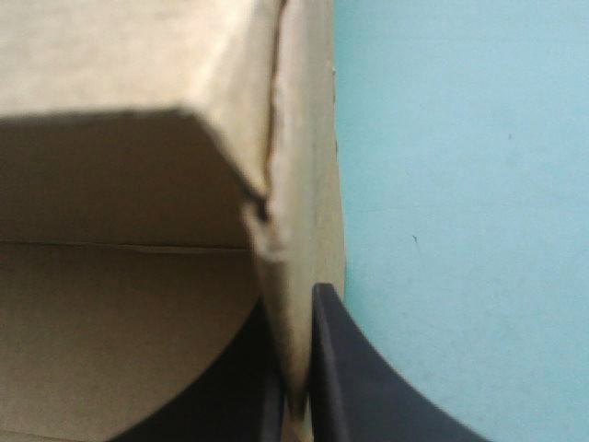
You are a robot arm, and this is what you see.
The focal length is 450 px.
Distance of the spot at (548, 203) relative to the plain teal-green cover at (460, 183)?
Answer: about 1.7in
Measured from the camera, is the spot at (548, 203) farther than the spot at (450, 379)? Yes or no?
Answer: yes
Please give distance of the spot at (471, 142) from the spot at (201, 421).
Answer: about 9.4in
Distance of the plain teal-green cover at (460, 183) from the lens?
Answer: about 9.8in
